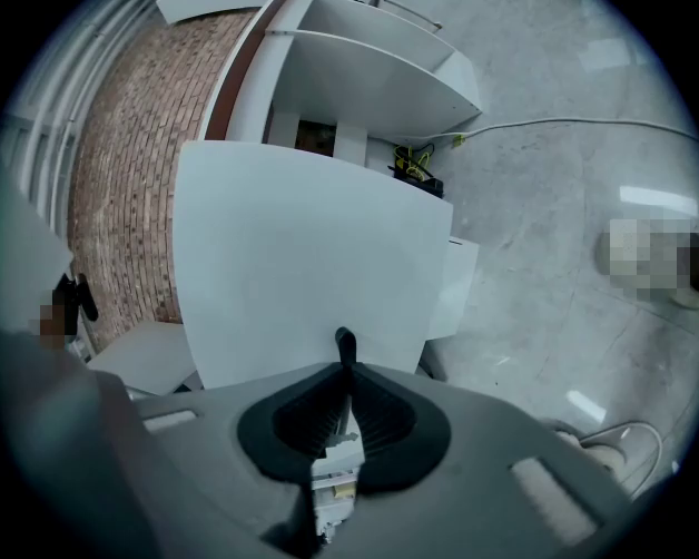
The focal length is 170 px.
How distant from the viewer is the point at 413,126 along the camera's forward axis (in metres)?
0.562

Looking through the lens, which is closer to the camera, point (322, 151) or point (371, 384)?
point (371, 384)

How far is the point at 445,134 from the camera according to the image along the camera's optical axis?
1.700 feet

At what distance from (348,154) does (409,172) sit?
0.314 metres

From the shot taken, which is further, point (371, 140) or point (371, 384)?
point (371, 140)

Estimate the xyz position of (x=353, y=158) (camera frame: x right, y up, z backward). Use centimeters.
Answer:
(2.1, 57.0, -69.9)

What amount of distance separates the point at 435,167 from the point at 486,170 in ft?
0.945

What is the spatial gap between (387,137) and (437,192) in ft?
1.307

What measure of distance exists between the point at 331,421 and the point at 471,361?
610 mm

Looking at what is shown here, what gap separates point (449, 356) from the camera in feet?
1.879

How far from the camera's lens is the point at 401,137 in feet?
2.213

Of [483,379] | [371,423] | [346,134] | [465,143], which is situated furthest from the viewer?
[346,134]

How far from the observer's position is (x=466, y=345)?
1.657 feet

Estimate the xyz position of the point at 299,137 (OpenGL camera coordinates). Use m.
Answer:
(-0.249, 0.729, -0.696)

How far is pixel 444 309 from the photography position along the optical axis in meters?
0.505

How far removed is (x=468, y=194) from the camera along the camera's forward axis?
1.688 ft

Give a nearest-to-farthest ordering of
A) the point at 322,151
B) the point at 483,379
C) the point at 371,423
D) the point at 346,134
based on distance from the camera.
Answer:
1. the point at 371,423
2. the point at 483,379
3. the point at 346,134
4. the point at 322,151

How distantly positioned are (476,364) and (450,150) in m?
0.839

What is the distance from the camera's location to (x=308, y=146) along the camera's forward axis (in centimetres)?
72.6

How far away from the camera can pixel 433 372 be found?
0.636m

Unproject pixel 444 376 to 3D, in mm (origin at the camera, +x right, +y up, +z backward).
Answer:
(382, -389, -574)

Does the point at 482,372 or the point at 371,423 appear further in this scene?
the point at 482,372

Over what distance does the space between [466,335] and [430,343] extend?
198mm
